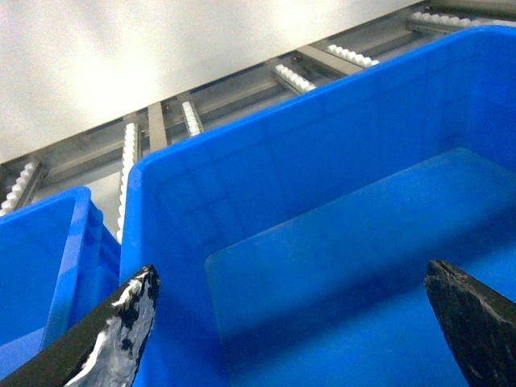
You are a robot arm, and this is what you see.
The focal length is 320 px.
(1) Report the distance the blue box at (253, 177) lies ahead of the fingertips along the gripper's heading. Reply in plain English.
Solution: The fingertips would come level with the blue box at (253, 177) after a forward move of 0.27 meters.
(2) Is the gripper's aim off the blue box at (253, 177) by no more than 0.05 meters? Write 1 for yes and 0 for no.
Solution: 0
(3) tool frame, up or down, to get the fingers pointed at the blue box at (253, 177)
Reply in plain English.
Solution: In the gripper's frame, the vertical direction toward the blue box at (253, 177) is down.
